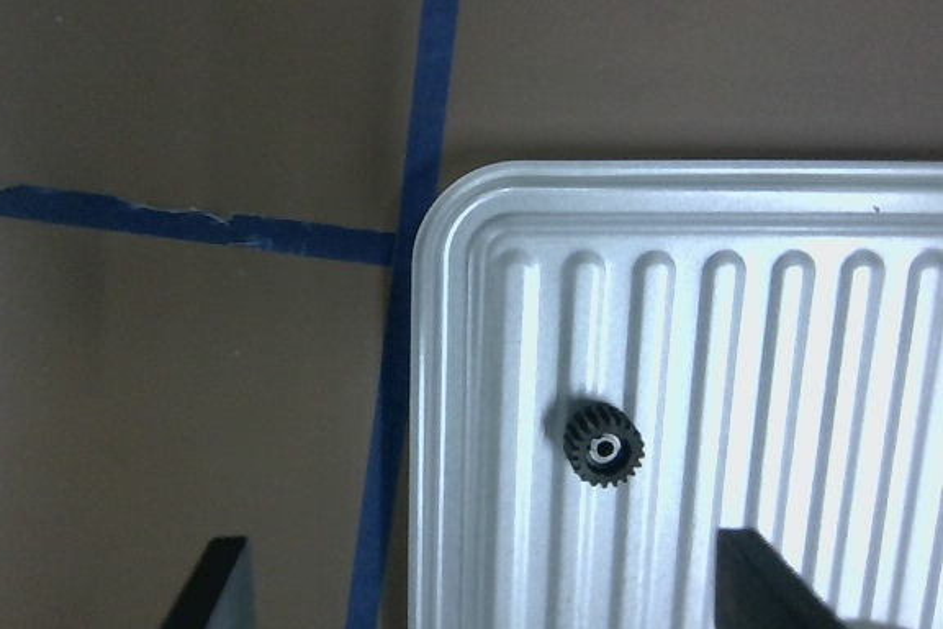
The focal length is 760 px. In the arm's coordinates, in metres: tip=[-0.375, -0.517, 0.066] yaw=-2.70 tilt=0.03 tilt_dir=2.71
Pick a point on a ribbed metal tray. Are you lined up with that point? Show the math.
Ribbed metal tray: at (752, 307)
Going straight down, the gripper lands at: (458, 439)
Offset right in the image ≈ 0.085 m
Offset up in the image ≈ 0.038 m
Image right, in the arm's axes = (cos(yaw), sin(yaw)) = (cos(-2.70), sin(-2.70)) = (-0.904, -0.427)
Image up, in the arm's axes = (-sin(yaw), cos(yaw)) = (0.427, -0.904)
Move = offset right × image right + offset up × image up = 0.085 × (-0.904, -0.427) + 0.038 × (0.427, -0.904) = (-0.061, -0.071) m
New position = tip + move = (-0.375, -0.517) + (-0.061, -0.071) = (-0.436, -0.588) m
Length of the move = √((-0.061)² + (-0.071)²) = 0.094 m
Lined up (within 0.02 m)? 0.094 ≥ 0.02, so no
